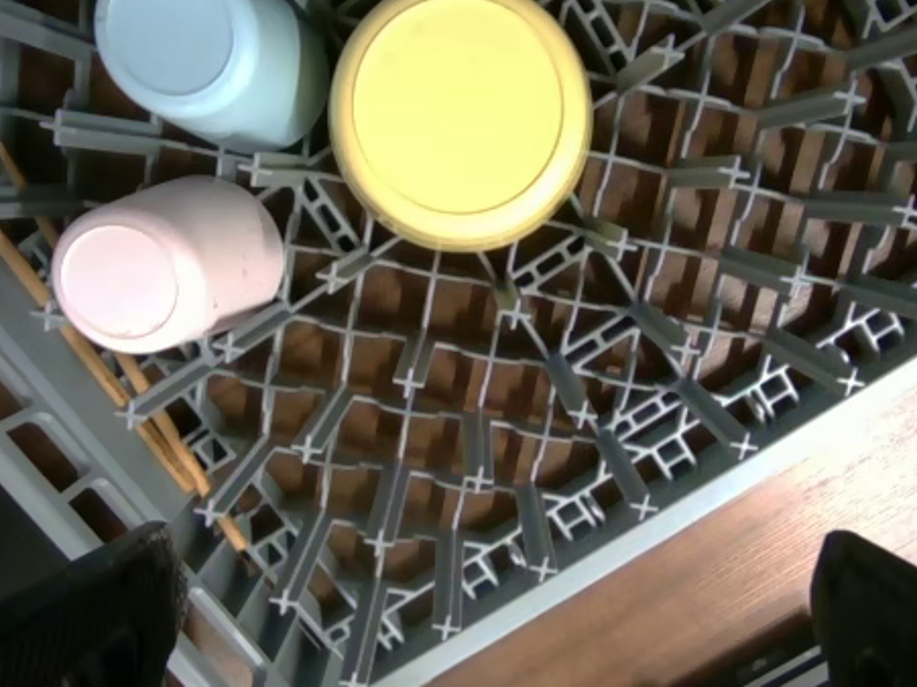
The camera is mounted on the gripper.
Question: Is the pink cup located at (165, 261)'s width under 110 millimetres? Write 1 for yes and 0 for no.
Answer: 1

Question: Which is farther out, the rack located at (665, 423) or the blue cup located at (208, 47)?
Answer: rack

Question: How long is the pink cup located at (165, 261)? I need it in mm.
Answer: 100

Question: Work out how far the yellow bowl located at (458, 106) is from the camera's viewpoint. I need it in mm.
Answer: 254

